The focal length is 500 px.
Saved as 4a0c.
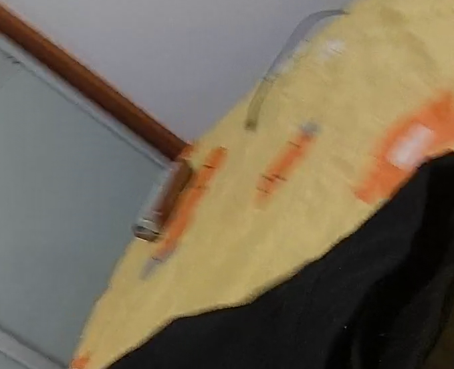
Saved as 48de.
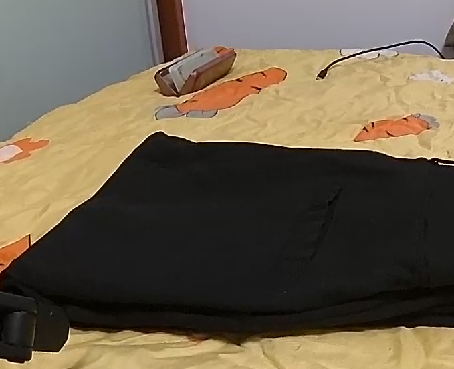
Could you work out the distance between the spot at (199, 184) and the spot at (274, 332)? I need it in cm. 15 cm
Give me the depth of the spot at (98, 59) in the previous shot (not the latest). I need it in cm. 143 cm
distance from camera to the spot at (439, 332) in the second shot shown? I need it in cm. 21 cm
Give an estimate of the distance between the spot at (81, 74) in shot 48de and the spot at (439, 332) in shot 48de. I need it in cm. 113 cm
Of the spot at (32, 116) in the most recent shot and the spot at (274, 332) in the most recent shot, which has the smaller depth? The spot at (274, 332) in the most recent shot
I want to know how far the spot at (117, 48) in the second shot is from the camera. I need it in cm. 129 cm
